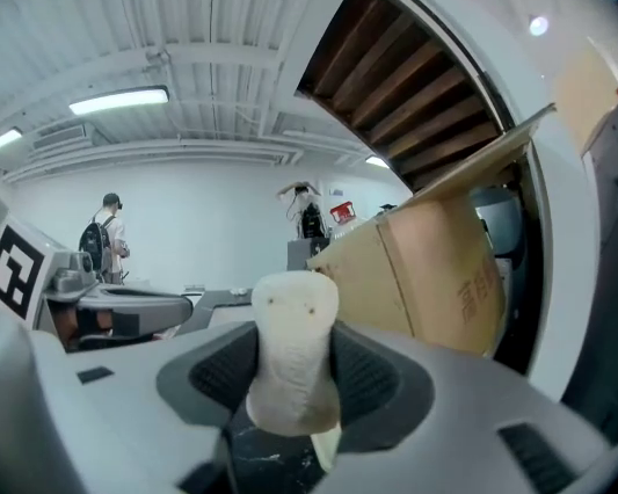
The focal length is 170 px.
Q1. Okay, how far behind the soap seen at 292,341 does point 239,277 sit?
A1. by 244 cm

Q2. Okay, how far behind point 407,126 does point 238,159 sit?
A2. by 95 cm

Q3. Okay, how far behind point 429,233 does point 299,78 sit?
A3. by 94 cm

Q4. How far away from the viewer does point 233,263 sit?
A4. 250 cm or so.

Q5. How much distance separates the camera from point 278,209?
A5. It's roughly 281 cm from the lens.

